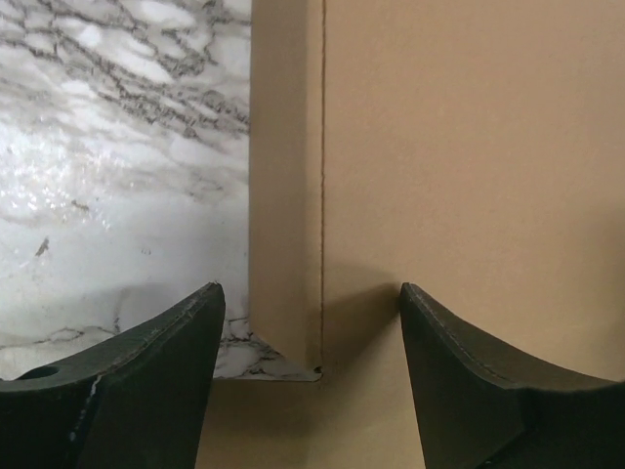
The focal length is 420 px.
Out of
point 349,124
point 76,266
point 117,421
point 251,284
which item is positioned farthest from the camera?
point 251,284

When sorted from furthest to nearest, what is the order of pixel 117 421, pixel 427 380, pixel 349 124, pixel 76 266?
pixel 76 266 > pixel 349 124 > pixel 427 380 > pixel 117 421

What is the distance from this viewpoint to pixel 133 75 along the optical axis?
0.17m

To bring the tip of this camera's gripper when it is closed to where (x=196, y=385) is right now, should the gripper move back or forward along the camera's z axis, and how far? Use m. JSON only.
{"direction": "back", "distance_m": 0.032}

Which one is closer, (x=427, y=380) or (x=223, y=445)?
(x=427, y=380)

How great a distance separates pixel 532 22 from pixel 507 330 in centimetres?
13.1

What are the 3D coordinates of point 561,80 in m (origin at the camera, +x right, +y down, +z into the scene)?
(0.111, -0.069, 0.184)

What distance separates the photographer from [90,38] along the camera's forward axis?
0.523 feet

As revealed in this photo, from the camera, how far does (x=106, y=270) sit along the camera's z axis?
165 millimetres

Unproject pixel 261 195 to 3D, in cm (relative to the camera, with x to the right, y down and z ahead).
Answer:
(-2.1, -1.6, 17.3)

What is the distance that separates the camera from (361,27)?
13.9 cm

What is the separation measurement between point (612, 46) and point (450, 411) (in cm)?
20.9

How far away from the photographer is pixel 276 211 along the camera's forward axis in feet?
0.51

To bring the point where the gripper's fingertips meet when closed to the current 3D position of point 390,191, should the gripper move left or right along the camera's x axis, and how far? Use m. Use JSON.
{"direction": "right", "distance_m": 0.027}

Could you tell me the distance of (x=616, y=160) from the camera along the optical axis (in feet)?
0.67

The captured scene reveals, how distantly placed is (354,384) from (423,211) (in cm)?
6.5

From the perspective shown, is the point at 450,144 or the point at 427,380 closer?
the point at 427,380

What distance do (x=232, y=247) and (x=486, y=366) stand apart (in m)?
0.13

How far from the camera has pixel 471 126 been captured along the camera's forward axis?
0.527ft

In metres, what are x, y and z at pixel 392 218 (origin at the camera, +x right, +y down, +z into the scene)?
(0.028, -0.006, 0.146)

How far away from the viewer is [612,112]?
0.20 meters

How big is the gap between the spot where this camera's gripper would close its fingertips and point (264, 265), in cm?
2.9

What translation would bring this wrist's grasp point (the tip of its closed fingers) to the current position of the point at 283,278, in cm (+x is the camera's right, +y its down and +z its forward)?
(-0.9, -0.5, 0.1)

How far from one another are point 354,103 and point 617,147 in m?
0.15

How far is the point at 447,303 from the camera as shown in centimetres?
15.9

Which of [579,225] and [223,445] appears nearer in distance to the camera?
[223,445]

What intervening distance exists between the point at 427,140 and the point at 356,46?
0.04 m
